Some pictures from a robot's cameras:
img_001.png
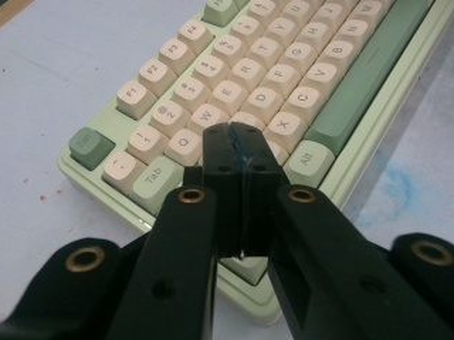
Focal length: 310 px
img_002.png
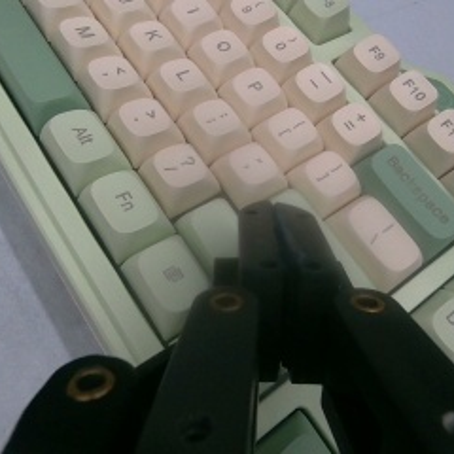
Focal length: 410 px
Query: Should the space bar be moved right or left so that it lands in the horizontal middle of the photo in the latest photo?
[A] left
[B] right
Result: B
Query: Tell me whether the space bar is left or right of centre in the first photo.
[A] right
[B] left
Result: A
